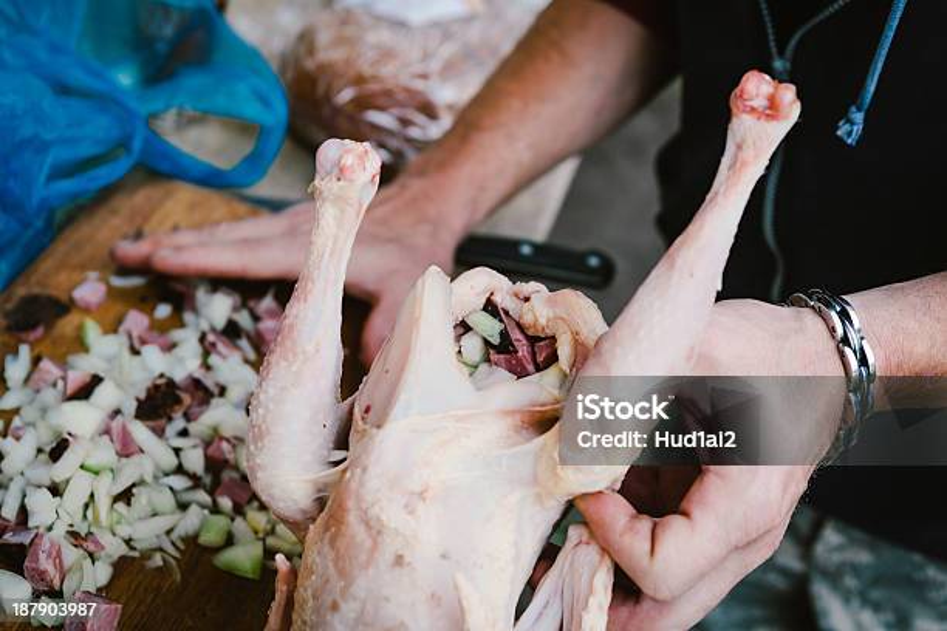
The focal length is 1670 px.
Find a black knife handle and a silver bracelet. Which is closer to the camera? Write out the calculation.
Black knife handle: pixel (537, 260), depth: about 95.6 cm
Silver bracelet: pixel (848, 356), depth: about 69.2 cm
Comparison: 69.2 < 95.6
Closer: silver bracelet
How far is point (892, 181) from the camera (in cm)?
81.7
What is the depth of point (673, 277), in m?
0.624
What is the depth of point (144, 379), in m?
0.835
